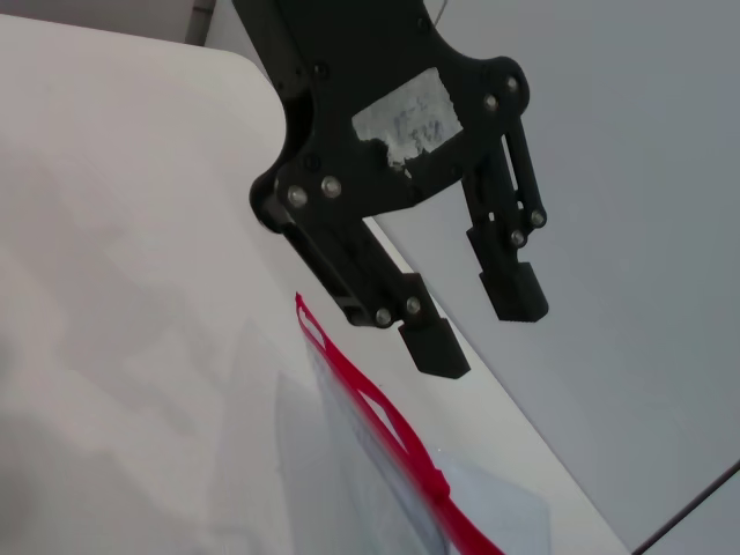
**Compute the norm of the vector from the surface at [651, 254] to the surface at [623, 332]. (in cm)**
5.6

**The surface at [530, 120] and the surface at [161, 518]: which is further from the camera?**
surface at [530, 120]

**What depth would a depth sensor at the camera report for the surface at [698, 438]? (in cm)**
43.2

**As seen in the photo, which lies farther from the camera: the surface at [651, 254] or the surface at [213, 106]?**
surface at [213, 106]

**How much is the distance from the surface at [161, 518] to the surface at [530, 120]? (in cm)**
36.2

